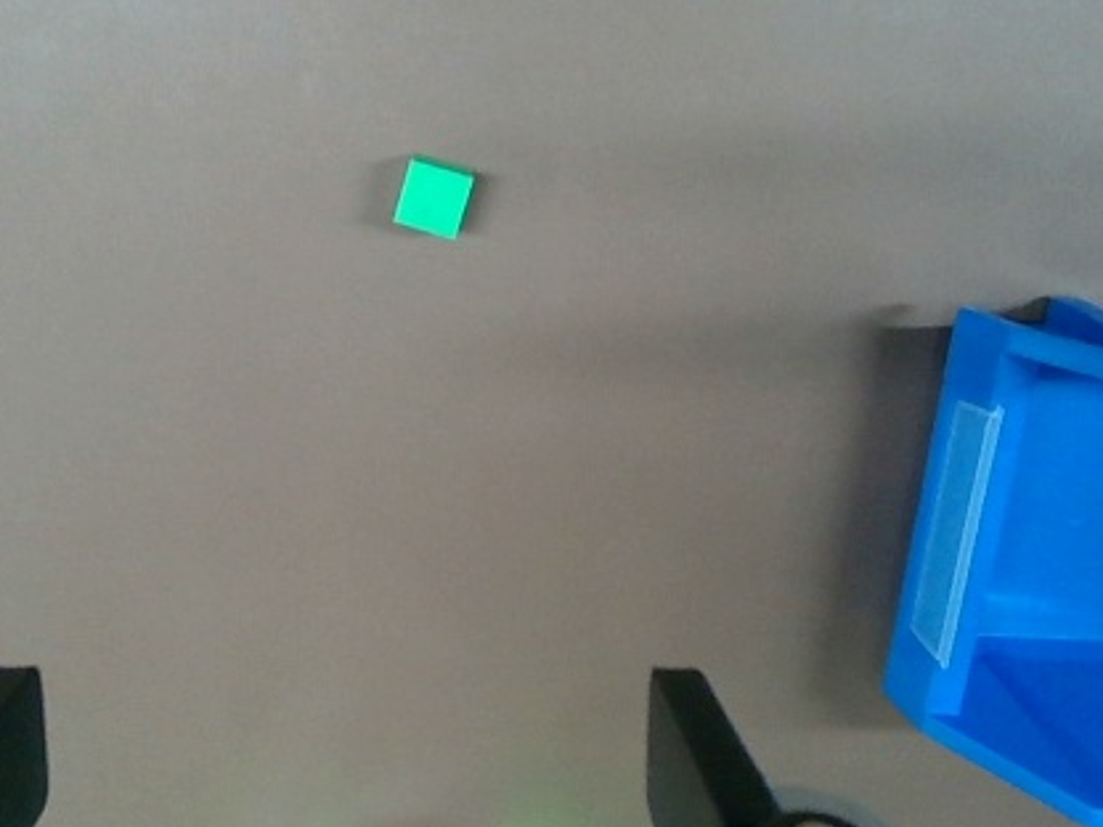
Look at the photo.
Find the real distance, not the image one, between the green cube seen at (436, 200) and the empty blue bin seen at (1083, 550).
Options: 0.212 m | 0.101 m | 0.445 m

0.445 m

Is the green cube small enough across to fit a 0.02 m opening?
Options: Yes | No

No

